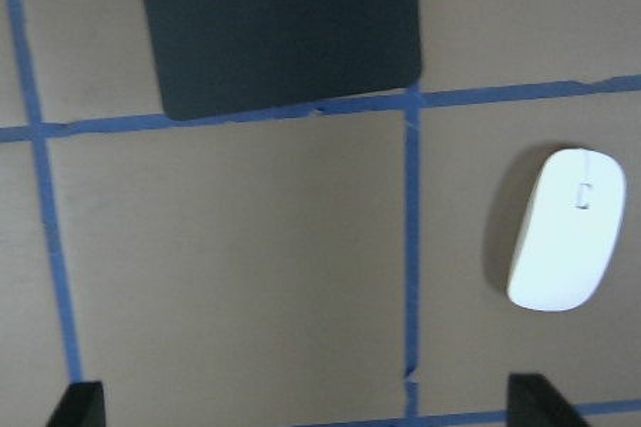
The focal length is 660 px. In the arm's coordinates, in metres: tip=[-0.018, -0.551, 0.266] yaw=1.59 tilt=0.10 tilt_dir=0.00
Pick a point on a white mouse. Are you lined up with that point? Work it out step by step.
White mouse: pixel (567, 231)
Spot straight below the gripper: (272, 154)
Gap right in the image ≈ 0.185 m
Gap up in the image ≈ -0.051 m
Image right, in the arm's axes = (cos(yaw), sin(yaw)) = (cos(1.59), sin(1.59)) = (-0.019, 1.000)
Image up, in the arm's axes = (-sin(yaw), cos(yaw)) = (-1.000, -0.019)
Move = gap right × image right + gap up × image up = 0.185 × (-0.019, 1.000) + (-0.051) × (-1.000, -0.019) = (0.047, 0.186) m
Goal = tip + move = (-0.018, -0.551) + (0.047, 0.186) = (0.029, -0.365) m
Length of the move = √(0.047² + 0.186²) = 0.192 m
Lined up (within 0.02 m)? 0.192 ≥ 0.02, so no
